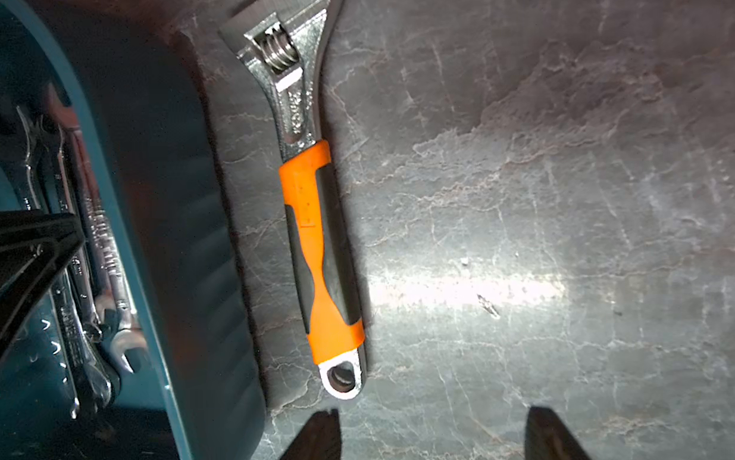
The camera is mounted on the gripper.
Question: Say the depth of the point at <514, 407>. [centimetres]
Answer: 19.4 centimetres.

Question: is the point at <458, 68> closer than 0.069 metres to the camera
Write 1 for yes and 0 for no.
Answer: 0

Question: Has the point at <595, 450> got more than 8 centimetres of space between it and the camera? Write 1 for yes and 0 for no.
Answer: 1

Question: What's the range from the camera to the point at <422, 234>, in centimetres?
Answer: 18.1 centimetres.

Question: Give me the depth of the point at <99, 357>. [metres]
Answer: 0.271 metres.

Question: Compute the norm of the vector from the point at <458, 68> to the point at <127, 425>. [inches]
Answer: 11.0 inches.

